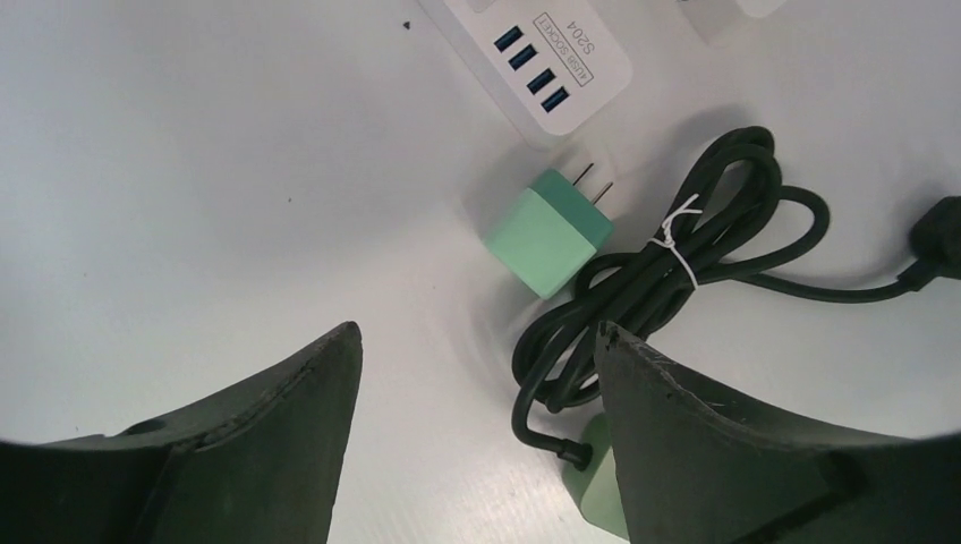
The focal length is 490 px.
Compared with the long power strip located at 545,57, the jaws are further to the left in the image.
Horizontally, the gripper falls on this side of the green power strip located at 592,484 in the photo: left
